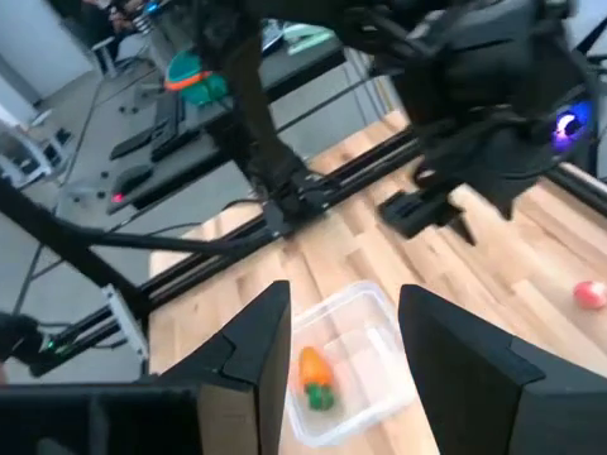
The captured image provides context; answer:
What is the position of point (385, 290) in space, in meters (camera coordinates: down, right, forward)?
(0.094, 0.122, 0.617)

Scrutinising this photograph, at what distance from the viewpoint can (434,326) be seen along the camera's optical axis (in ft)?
0.278

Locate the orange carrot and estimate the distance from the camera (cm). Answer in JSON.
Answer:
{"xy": [314, 374], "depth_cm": 53.5}

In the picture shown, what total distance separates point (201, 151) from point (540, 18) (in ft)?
2.994

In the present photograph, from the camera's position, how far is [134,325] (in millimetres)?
763

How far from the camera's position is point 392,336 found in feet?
1.836

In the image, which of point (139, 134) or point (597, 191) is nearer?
point (597, 191)

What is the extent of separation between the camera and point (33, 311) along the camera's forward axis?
2745 mm

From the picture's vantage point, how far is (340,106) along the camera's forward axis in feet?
9.384

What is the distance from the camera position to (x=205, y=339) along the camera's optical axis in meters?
0.707

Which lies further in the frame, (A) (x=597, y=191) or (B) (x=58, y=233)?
(B) (x=58, y=233)

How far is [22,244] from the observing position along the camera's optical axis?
3.624 m

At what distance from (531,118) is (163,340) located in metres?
0.686

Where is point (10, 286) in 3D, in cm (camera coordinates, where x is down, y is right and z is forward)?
(46.0, -229.1, 315.2)

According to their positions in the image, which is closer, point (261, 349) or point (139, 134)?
point (261, 349)

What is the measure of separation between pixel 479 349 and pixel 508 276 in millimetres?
537

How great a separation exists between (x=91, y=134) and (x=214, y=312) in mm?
4421

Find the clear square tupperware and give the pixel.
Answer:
[349,344]

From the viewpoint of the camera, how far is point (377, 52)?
32.3cm
